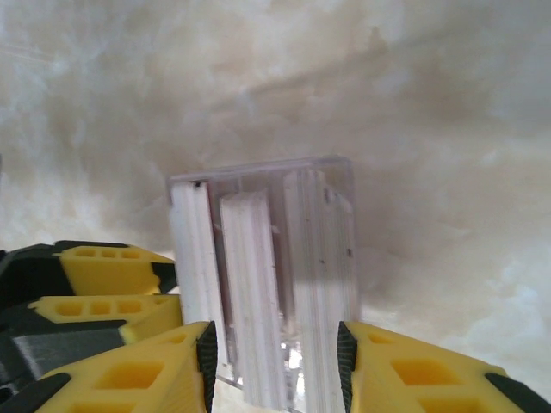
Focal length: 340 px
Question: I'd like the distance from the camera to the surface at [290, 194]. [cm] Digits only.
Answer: 10.9

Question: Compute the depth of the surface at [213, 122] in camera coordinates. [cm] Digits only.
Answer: 20.6

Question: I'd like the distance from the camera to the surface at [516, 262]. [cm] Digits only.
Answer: 14.4

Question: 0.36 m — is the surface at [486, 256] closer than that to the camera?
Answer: Yes.

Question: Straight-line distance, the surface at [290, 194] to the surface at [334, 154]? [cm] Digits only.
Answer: 7.4

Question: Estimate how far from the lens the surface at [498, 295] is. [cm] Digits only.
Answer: 14.9

